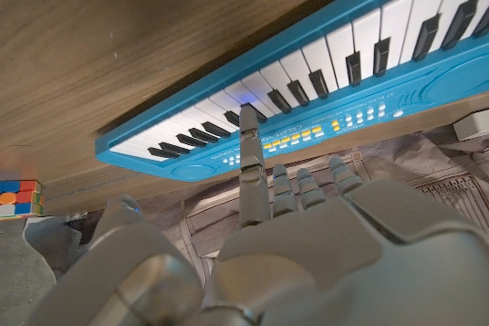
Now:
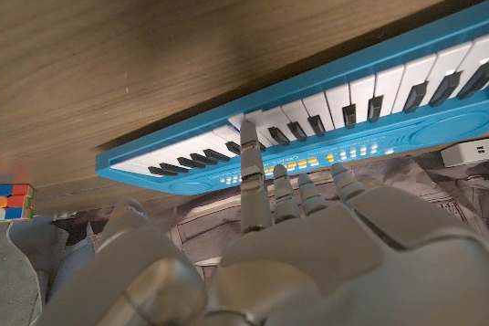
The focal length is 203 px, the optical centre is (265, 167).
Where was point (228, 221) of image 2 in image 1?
[236, 212]
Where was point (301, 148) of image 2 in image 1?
[304, 114]
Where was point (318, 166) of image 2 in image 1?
[323, 138]
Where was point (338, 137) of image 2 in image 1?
[342, 97]
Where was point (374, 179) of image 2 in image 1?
[383, 159]
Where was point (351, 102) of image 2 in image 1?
[355, 49]
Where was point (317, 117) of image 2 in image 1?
[319, 72]
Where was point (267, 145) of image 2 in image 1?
[268, 115]
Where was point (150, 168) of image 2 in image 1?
[150, 149]
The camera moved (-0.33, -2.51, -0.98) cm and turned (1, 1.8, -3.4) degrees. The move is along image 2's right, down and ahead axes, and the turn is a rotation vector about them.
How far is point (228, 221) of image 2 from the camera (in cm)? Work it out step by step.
Match in image 1: (236, 212)
Lens distortion: small
With the camera's turn undone = (236, 212) rotated by (-1, -1.8, 3.4) degrees = (227, 214)
Disparity in y = 214 - 221 = -7 px, too small to triangulate
Estimated depth ≈ 68.6 cm
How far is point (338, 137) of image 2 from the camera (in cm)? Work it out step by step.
Match in image 1: (342, 97)
Lens distortion: small, but non-square pixels can throw off triangulation
Estimated depth ≈ 20.5 cm
